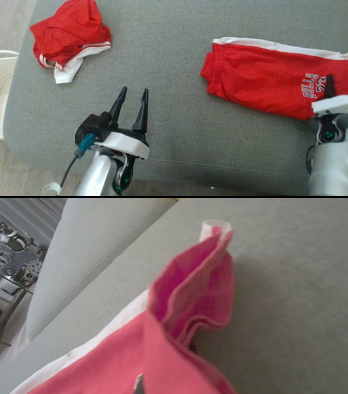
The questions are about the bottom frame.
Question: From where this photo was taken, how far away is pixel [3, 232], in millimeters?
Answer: 2359 millimeters

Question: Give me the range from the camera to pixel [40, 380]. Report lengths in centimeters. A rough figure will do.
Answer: 16 centimeters

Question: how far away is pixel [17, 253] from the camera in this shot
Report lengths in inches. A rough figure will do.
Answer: 100 inches

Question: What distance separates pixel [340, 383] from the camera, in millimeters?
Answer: 82 millimeters

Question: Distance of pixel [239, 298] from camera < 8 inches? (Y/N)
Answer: Y

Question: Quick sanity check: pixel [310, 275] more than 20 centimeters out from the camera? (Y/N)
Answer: N

